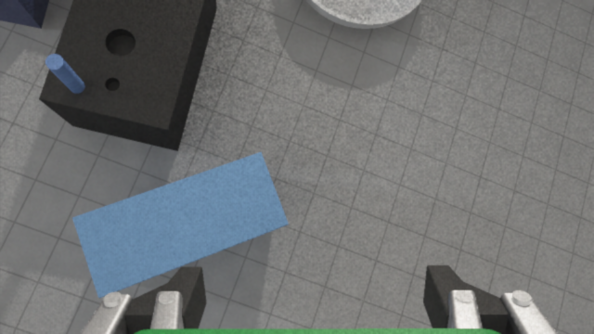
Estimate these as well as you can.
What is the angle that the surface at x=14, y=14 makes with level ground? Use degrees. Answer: about 90 degrees
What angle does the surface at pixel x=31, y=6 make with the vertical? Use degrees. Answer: about 0 degrees
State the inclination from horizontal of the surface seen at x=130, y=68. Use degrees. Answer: about 0 degrees
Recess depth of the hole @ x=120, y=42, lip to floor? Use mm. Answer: about 10 millimetres
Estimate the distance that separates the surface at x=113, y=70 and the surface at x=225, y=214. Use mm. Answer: about 128 millimetres
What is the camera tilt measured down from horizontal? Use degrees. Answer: about 77 degrees
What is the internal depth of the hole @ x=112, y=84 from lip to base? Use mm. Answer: about 8 millimetres
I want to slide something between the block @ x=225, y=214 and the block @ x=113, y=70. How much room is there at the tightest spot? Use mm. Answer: about 39 millimetres
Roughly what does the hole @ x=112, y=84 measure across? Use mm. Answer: about 10 millimetres
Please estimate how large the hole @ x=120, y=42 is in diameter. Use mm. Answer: about 20 millimetres
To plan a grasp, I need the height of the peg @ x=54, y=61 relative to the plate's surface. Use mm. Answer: about 41 millimetres
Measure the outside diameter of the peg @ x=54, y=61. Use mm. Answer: about 10 millimetres
